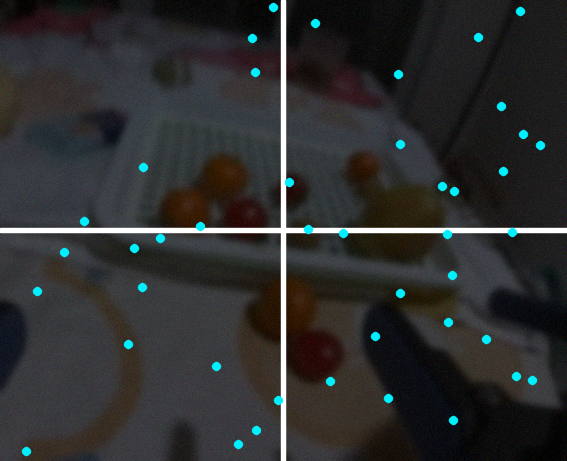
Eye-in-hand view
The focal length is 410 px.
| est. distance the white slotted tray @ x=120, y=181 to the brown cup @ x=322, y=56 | 50.1 cm |
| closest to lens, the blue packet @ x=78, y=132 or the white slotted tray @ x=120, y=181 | the white slotted tray |
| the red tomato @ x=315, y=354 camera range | 24.3 cm |
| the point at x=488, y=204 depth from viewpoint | 193.0 cm |
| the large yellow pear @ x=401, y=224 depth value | 31.2 cm |
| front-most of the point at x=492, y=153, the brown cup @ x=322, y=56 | the brown cup @ x=322, y=56 |
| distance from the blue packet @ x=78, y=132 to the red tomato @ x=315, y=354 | 28.9 cm |
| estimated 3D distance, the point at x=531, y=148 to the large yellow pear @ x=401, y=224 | 180.7 cm |
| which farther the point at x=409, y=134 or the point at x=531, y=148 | the point at x=531, y=148 |
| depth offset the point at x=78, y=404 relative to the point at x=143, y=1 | -165.5 cm |
